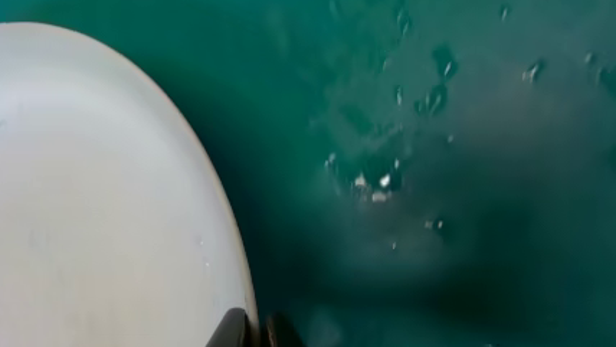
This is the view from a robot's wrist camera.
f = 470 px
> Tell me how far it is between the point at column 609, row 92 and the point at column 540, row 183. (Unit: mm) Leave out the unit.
26
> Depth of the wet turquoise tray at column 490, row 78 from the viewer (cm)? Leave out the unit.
12.3
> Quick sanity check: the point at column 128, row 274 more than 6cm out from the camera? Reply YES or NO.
YES
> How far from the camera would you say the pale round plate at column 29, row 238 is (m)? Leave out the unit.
0.130
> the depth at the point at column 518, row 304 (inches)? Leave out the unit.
4.7
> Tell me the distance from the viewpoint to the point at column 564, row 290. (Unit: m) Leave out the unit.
0.117
